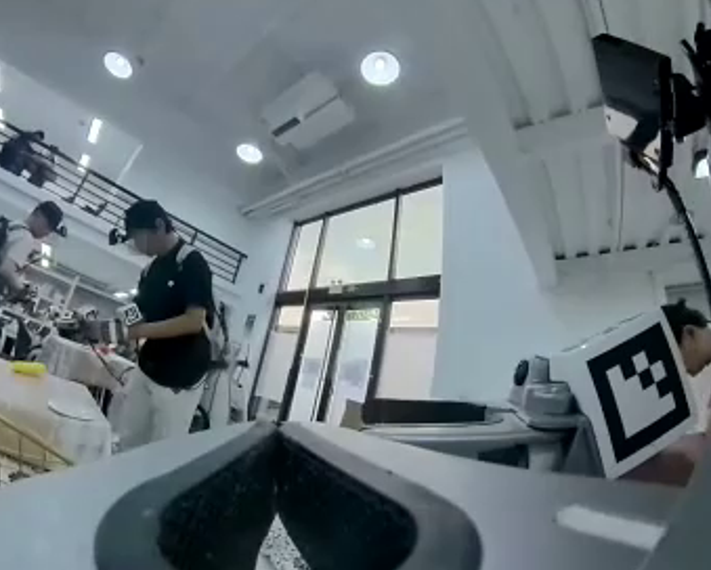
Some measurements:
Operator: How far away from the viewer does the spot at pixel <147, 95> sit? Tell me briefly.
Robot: Somewhere near 446 centimetres.
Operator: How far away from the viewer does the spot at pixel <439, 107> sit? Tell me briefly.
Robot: Somewhere near 475 centimetres.
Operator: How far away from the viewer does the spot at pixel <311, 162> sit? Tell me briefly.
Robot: Somewhere near 597 centimetres.
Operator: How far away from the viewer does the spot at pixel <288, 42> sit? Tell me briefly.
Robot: Somewhere near 393 centimetres.
